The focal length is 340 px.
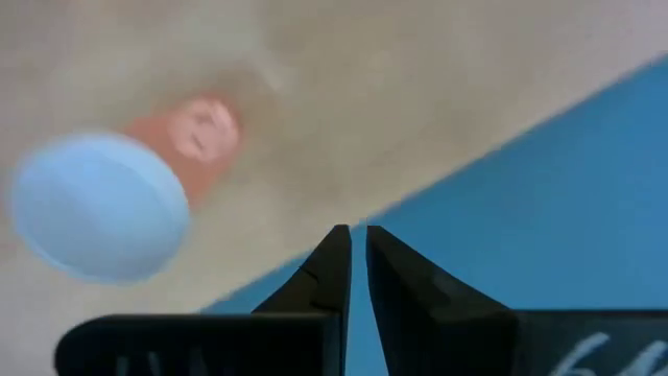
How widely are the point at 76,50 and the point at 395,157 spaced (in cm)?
10.6

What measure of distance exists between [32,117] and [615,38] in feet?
0.619

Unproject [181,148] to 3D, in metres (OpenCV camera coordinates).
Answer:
(-0.052, -0.012, 0.115)

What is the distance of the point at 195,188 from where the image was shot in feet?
0.395

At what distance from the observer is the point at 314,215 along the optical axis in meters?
0.126

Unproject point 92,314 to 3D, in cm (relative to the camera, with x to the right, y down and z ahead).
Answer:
(-10.2, 5.5, 14.1)

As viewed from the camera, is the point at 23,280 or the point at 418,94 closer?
the point at 418,94

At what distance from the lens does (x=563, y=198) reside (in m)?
0.177

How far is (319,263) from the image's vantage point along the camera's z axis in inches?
3.01

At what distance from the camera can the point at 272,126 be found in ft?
0.371

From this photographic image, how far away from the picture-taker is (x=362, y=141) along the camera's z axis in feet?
0.380

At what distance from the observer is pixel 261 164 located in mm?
118

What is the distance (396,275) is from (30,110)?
125mm

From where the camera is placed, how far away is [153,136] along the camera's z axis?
0.113 metres

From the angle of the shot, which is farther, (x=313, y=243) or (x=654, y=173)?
(x=654, y=173)

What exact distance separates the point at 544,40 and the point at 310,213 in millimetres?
96

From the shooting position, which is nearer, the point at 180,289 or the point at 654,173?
the point at 180,289
